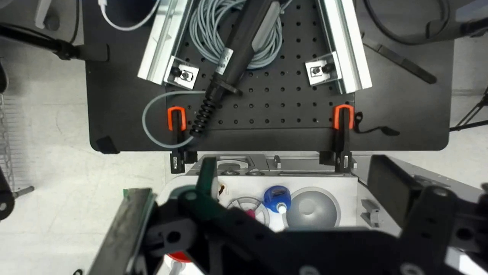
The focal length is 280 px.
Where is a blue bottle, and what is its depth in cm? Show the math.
Position in the image: (276, 201)
Opposite edges: (275, 212), (279, 185)
Size in pixels = √((279 - 275)² + (212 - 185)²) = 27 px
Real size ≈ 8.1 cm
Distance from the camera = focal length · real size / size in pixels = 280 · 8.1 / 27 = 84.0 cm
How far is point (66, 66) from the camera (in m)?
1.261
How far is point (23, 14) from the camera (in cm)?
119.2
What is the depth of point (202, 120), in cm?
44.3
